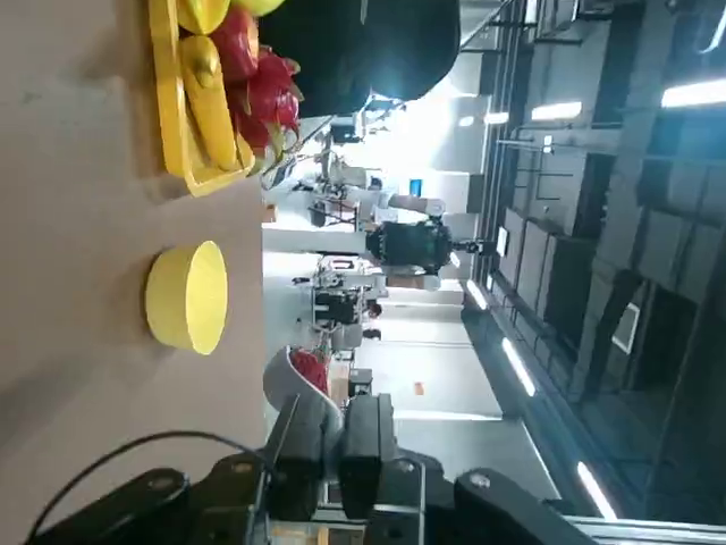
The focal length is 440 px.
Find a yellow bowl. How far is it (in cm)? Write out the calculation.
Pixel: (187, 277)
Edge pixels: (186, 246), (186, 349)
Size in pixels = 349 - 246 = 103 px
Actual size ≈ 10.0 cm
Depth = focal length * actual size / size in pixels = 440 * 10.0 / 103 = 42.7 cm
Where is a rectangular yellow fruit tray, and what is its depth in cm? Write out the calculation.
Pixel: (185, 158)
Edge pixels: (152, 41), (217, 190)
Size in pixels = sqrt((217 - 152)^2 + (190 - 41)^2) = 163 px
Actual size ≈ 16.1 cm
Depth = focal length * actual size / size in pixels = 440 * 16.1 / 163 = 43.5 cm
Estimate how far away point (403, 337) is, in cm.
726.1
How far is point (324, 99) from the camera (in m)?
1.009
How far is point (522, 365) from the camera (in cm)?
521.2
